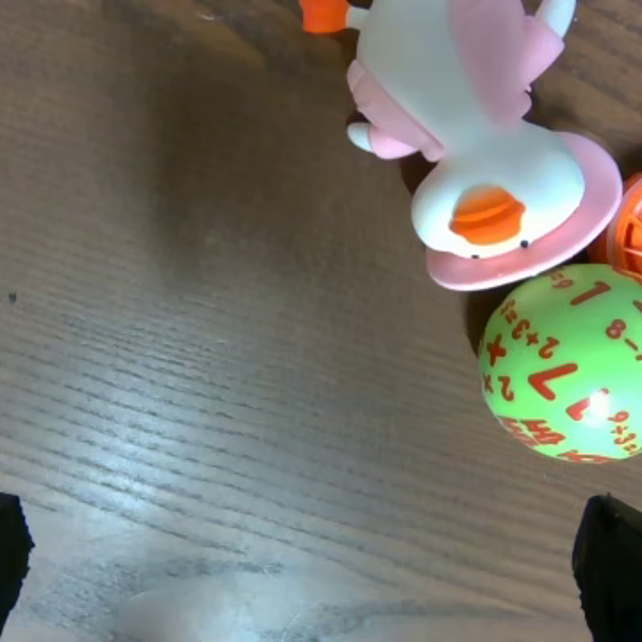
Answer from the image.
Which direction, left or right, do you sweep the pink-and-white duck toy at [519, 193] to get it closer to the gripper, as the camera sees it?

left

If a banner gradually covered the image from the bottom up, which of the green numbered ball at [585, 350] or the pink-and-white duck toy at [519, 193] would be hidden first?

the green numbered ball

